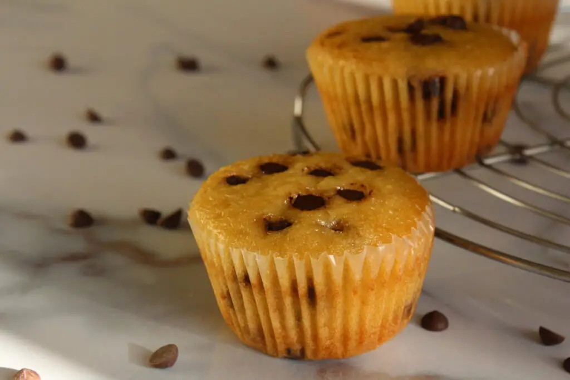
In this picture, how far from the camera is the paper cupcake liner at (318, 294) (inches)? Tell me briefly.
I'd say 10.5 inches.
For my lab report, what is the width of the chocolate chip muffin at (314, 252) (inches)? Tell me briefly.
Looks like 2.6 inches.
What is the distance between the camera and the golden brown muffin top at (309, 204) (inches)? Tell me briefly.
Depth: 10.9 inches.
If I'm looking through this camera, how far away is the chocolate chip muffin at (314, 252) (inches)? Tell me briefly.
About 10.3 inches.
